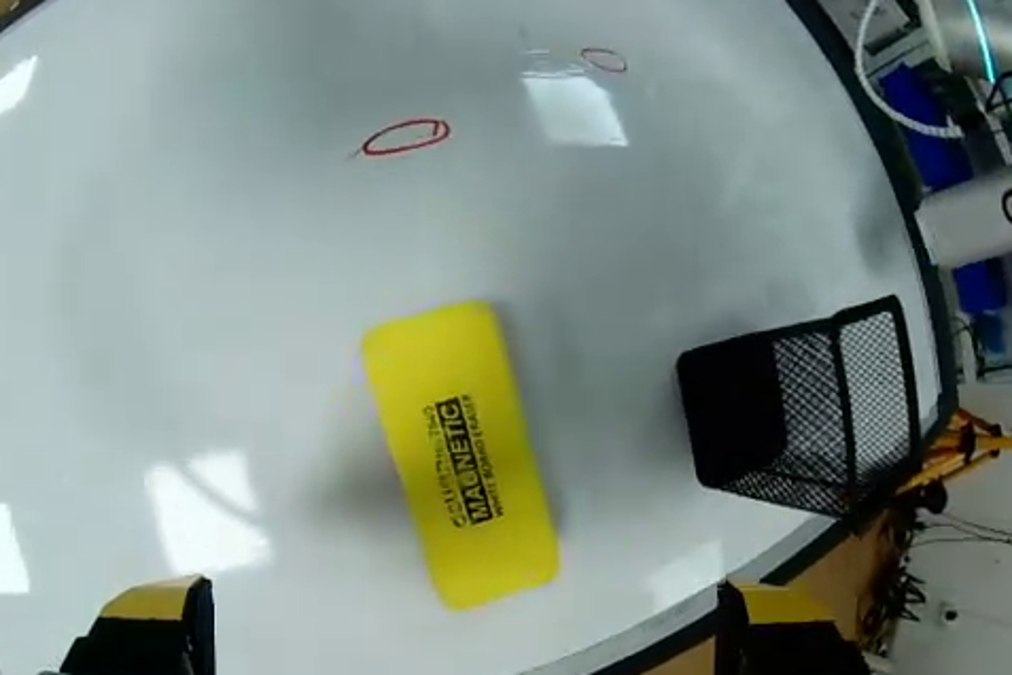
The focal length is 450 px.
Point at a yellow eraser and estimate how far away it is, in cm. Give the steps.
Pixel: (442, 383)
Endpoints: (422, 314), (504, 593)
Span in the image = √((504 - 422)² + (593 - 314)²) = 291 px
True span ≈ 10.8 cm
Distance from the camera = focal length × true span / span in the image = 450 × 10.8 / 291 = 16.7 cm
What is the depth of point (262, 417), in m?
0.169
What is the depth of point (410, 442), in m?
0.154
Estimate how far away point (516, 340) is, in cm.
19.0
